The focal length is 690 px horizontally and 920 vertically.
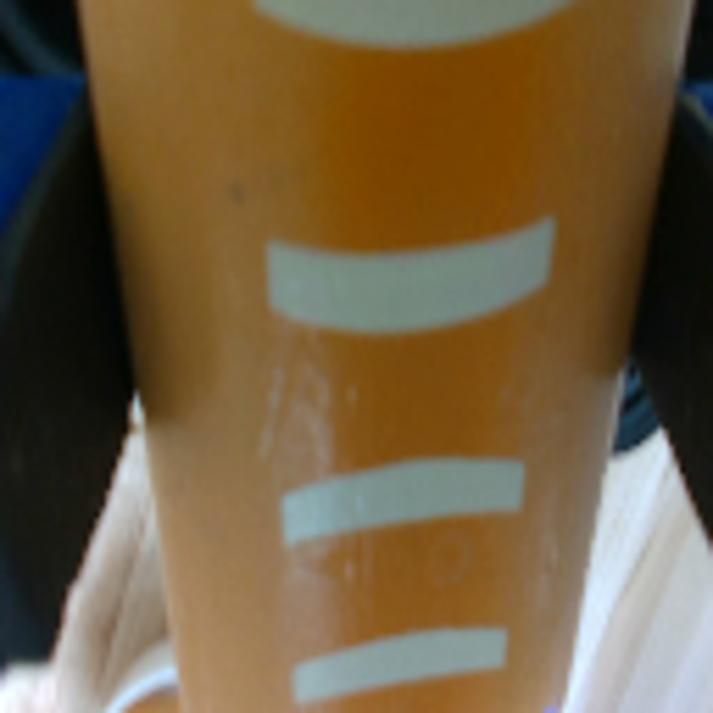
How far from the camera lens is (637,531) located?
0.404 metres

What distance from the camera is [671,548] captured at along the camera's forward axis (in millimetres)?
411

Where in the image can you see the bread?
(348,364)

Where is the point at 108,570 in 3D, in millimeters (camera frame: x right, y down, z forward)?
(-122, 79, 340)

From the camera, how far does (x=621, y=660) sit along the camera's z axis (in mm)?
424

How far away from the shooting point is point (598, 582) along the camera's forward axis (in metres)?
0.407

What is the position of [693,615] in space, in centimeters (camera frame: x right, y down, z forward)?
(20.6, 12.0, 42.6)

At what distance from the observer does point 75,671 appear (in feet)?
1.139

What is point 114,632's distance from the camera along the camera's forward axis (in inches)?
13.65

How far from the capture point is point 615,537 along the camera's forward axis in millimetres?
402

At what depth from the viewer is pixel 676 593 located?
1.377ft

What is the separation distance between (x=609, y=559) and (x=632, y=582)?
2.0 centimetres
